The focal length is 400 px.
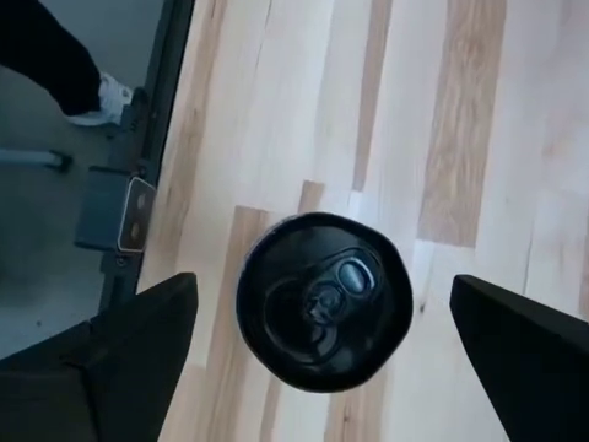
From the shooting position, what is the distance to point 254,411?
27.1 cm

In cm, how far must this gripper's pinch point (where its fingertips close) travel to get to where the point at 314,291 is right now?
1.5

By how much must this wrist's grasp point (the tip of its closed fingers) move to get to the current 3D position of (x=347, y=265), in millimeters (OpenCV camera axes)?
(8, -5, 16)

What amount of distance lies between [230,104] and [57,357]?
0.799 ft

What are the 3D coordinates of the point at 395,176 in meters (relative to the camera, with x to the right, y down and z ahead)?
(0.073, -0.032, 0.291)

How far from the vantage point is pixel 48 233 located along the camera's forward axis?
3.024 feet

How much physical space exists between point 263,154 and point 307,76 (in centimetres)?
6.5

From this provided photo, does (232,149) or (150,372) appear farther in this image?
(232,149)

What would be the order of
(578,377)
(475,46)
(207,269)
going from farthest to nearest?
(475,46) > (207,269) > (578,377)

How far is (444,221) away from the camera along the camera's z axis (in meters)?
0.292

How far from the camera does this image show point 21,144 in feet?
3.066

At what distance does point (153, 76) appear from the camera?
278 mm

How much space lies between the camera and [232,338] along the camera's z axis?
0.272 meters

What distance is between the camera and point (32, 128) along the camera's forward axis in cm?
93.9

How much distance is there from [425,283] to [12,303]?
0.976 m

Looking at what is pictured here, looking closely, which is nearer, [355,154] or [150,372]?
[150,372]

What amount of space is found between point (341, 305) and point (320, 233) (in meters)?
0.023

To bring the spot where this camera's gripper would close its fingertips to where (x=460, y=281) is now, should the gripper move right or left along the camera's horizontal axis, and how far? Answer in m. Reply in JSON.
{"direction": "right", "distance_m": 0.034}

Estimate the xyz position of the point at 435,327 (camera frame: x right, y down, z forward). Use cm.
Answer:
(10.2, 7.7, 28.9)

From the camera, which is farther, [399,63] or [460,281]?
[399,63]

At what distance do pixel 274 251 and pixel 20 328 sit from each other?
1.021 meters

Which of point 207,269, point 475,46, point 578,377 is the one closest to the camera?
point 578,377

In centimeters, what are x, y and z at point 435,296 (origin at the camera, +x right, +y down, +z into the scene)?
(10.1, 5.5, 28.9)

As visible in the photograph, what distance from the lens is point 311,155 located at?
11.21 inches

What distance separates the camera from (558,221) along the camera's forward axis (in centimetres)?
30.2

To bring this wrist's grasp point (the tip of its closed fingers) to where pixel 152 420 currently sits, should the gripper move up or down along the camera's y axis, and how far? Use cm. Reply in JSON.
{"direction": "down", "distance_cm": 2.2}

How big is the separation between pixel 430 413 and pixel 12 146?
1054 mm
